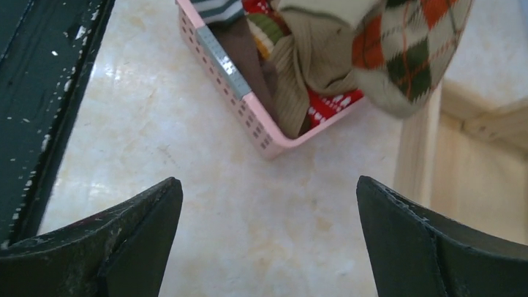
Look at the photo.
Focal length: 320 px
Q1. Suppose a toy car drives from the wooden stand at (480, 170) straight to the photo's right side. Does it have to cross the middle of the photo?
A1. no

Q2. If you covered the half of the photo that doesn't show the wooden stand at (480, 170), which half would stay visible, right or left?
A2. right

